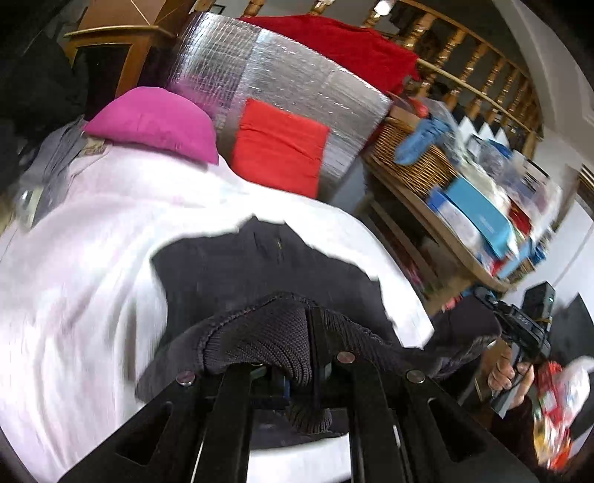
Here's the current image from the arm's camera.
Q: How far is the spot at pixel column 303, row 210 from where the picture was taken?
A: approx. 30.8 inches
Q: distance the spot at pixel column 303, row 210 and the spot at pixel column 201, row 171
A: approx. 14.7 inches
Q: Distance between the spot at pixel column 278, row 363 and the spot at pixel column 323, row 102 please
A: approx. 43.2 inches
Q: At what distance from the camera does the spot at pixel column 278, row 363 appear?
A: approx. 3.3 inches
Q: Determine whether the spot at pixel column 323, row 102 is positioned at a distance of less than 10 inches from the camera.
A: no
